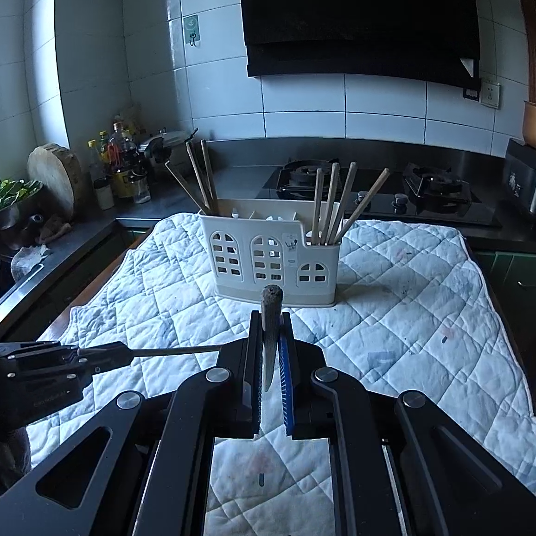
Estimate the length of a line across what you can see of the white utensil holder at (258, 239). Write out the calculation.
Physical span ≈ 18.2 cm
Edges: (208, 251), (338, 254)
Apparent span = √((338 - 208)² + (254 - 251)²) = 130 px
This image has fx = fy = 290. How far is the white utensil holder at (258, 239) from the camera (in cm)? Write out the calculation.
Distance = focal length × physical span / apparent span = 290 × 18.2 / 130 = 40.6 cm
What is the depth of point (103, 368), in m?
0.185
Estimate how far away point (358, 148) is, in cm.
101.8
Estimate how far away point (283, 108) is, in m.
1.033
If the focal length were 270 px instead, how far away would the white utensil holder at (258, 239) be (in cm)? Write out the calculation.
Distance = focal length × physical span / apparent span = 270 × 18.2 / 130 = 37.8 cm
